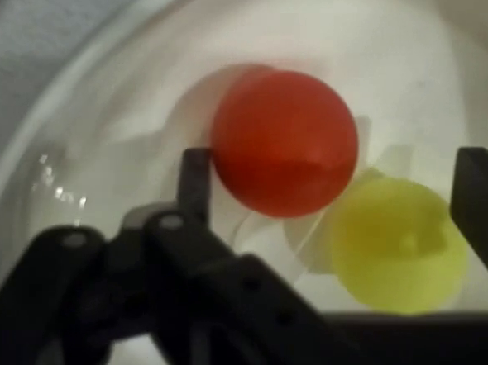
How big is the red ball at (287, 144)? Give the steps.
Real size ≈ 3.9 cm
Edge pixels: (213, 120), (354, 167)
Size in the image = √((354 - 213)² + (167 - 120)²) = 149 px
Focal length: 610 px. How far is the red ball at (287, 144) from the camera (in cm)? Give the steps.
Depth = focal length · real size / size in the image = 610 · 3.9 / 149 = 16.0 cm
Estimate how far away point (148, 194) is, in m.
0.175
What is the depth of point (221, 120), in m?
0.156
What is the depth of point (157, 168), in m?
0.173
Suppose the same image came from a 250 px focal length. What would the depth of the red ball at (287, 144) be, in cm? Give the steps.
Depth = focal length · real size / size in the image = 250 · 3.9 / 149 = 6.5 cm
